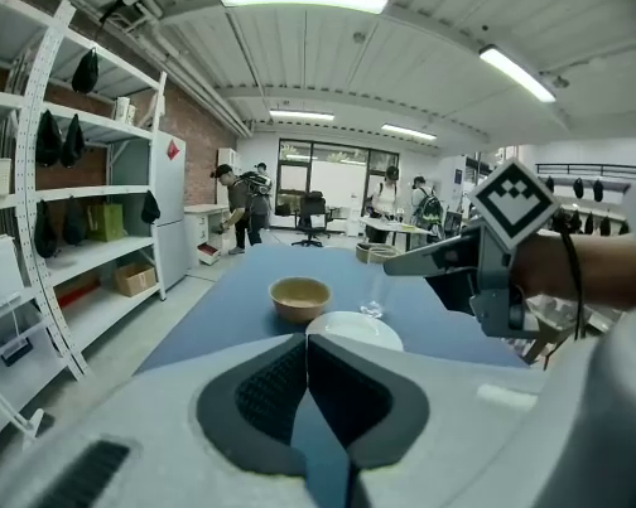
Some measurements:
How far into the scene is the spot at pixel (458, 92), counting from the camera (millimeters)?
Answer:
1979 millimeters
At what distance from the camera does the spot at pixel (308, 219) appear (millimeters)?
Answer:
3594 millimeters
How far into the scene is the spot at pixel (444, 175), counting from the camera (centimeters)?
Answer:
505.7 centimeters
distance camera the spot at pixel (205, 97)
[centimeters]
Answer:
210.6 centimeters
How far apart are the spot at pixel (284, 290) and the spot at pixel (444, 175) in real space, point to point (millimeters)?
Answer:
6625 millimeters
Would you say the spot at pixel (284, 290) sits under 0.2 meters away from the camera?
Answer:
no
